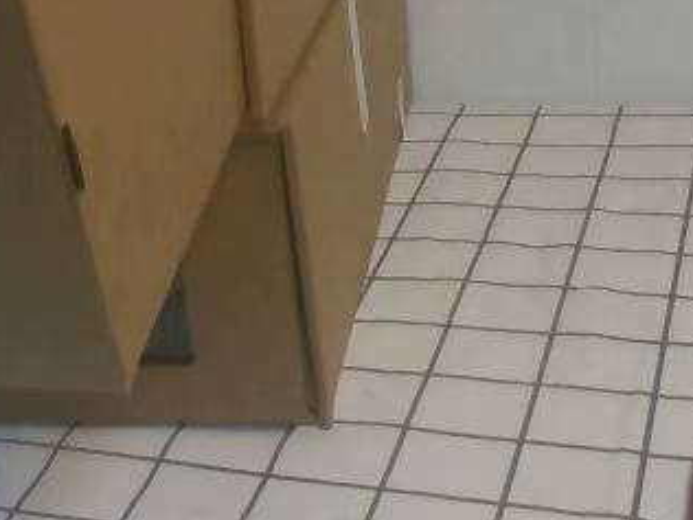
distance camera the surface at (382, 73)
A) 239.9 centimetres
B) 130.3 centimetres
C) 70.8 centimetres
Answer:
C)
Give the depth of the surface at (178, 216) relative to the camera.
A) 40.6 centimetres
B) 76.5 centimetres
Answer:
A)
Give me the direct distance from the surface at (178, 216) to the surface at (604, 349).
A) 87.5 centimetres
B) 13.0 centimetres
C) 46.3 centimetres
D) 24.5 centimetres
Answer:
D)
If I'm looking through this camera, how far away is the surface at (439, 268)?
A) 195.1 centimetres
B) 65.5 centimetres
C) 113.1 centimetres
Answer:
B)
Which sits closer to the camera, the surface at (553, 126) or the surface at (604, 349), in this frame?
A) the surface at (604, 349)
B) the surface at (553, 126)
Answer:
A)
